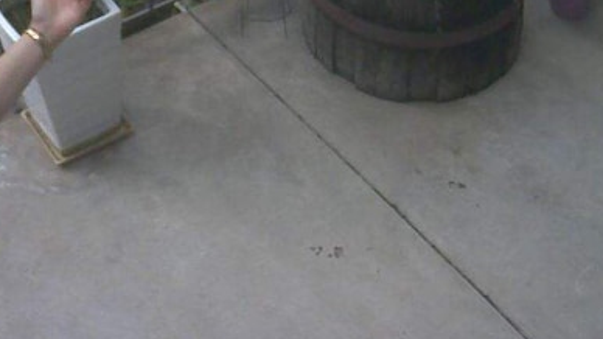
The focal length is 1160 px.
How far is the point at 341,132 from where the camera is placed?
3391 mm

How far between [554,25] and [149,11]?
1300mm

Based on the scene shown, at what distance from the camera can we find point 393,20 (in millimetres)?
3322

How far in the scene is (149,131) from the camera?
11.1ft

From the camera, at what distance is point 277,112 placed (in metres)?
3.45

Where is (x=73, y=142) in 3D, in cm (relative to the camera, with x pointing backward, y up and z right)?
(-326, 8, -65)

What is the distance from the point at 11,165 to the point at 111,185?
30cm

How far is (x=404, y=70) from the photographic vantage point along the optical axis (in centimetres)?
341

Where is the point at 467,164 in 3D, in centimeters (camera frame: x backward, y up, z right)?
(-332, 2, 46)

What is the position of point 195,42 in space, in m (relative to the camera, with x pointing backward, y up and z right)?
(-3.68, 0.40, -0.34)

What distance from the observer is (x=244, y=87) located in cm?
353

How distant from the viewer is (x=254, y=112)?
3.45 metres

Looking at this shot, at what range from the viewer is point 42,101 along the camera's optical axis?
10.2 feet

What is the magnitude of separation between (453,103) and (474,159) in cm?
24

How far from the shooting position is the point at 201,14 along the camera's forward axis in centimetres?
379

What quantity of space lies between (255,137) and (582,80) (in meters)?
1.03

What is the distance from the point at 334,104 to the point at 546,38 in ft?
2.48
